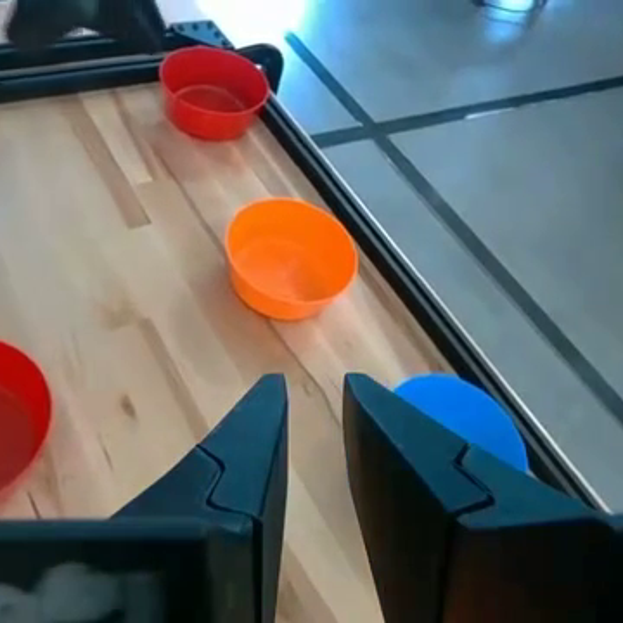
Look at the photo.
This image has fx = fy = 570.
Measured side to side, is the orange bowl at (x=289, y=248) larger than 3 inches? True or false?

True.

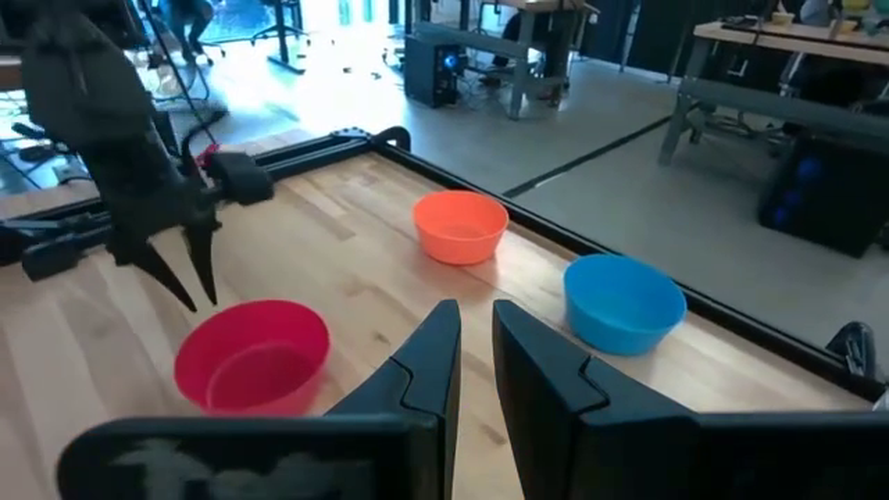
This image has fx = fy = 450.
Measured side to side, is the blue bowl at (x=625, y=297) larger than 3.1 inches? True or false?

True.

